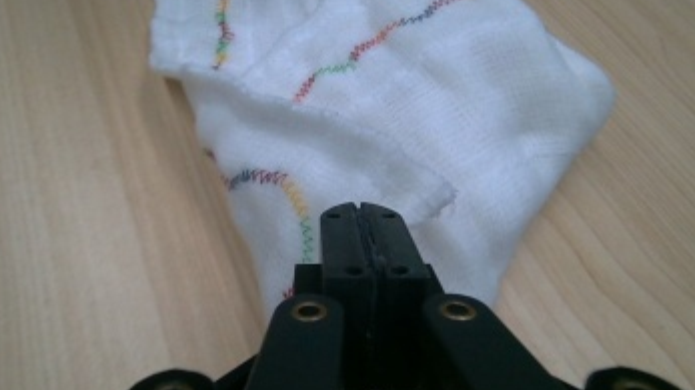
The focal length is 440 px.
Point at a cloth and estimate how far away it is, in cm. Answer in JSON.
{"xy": [389, 91], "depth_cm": 17.1}
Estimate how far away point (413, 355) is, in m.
0.079
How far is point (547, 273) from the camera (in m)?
0.159
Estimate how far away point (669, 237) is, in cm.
17.1
